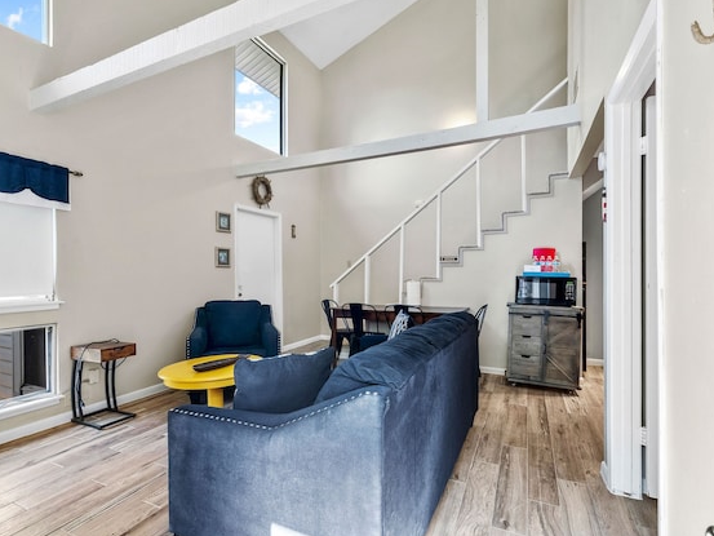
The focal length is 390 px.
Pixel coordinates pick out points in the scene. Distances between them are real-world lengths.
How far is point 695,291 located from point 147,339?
398cm

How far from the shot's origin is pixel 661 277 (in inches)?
48.3

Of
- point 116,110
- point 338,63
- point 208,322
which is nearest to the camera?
point 116,110

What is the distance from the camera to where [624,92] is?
6.55ft

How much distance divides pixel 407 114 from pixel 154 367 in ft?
16.2

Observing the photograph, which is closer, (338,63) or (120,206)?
(120,206)

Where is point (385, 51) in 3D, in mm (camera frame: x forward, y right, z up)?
(6310, 444, 3471)

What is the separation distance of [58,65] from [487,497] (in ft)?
13.8

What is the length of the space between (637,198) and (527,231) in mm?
2420

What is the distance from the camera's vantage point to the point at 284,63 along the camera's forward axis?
228 inches

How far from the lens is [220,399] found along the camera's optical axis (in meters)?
2.82

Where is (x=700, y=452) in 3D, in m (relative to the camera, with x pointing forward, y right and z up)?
(0.91, 0.76, -0.41)

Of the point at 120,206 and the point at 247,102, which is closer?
the point at 120,206

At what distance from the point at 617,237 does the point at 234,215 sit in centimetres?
399

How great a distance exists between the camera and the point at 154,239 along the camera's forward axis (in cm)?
378

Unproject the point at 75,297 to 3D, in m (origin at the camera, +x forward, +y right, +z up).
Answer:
(3.09, -2.30, -0.24)

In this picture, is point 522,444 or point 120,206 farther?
point 120,206

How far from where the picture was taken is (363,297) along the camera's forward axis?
19.6ft

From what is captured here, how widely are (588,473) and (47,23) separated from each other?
488 centimetres

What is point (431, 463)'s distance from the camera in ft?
5.83

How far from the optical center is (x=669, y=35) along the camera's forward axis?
1.14 m

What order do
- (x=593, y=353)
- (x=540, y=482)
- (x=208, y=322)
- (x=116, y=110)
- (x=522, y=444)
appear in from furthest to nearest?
(x=593, y=353)
(x=208, y=322)
(x=116, y=110)
(x=522, y=444)
(x=540, y=482)

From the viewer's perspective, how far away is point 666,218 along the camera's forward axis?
1189 millimetres
